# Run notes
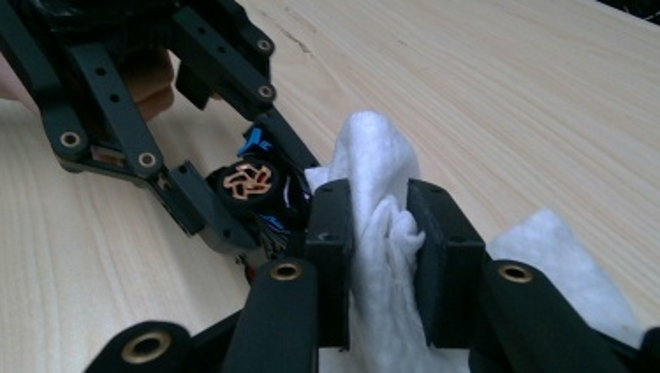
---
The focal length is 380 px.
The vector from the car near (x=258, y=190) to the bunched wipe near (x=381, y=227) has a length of 2.3 in.
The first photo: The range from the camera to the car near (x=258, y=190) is 5.2 in.
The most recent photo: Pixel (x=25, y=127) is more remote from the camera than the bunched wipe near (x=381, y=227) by 6.2 in.
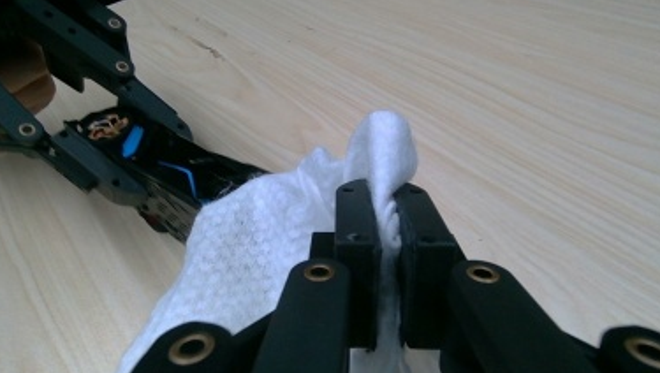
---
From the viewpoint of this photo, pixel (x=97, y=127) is 6.4 in away.
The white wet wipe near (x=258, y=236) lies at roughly 4.6 in from the camera.
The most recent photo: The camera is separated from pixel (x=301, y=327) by 2.2 in.
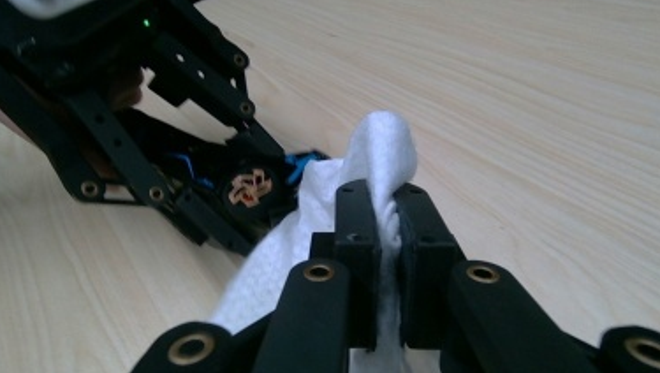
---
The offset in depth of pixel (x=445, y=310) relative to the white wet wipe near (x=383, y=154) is -1.6 in.
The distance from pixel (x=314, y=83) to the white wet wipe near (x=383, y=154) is 8.1 in.
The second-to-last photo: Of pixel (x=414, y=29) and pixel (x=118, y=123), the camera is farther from pixel (x=414, y=29).
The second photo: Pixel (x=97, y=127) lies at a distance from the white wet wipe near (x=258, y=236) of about 3.9 in.
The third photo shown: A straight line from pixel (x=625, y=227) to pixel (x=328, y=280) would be 6.9 in long.
